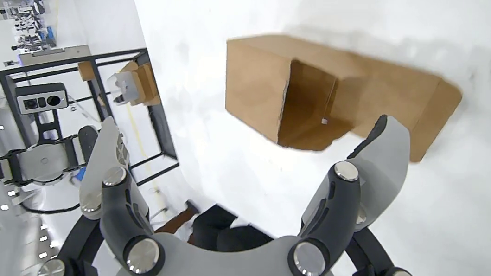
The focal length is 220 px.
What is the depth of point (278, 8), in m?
0.261
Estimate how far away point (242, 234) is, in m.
0.943
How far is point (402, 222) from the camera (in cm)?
22.0
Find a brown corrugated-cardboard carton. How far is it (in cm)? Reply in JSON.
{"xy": [303, 93], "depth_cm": 25.6}
